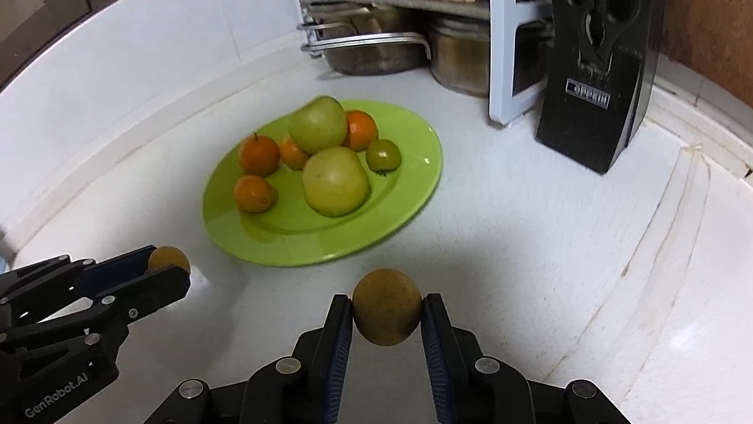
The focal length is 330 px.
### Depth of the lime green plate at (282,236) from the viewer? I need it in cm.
23.8 centimetres

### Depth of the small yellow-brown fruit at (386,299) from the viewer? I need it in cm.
11.0 centimetres

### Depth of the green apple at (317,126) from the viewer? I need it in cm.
25.3 centimetres

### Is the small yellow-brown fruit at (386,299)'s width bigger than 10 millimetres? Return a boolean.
True

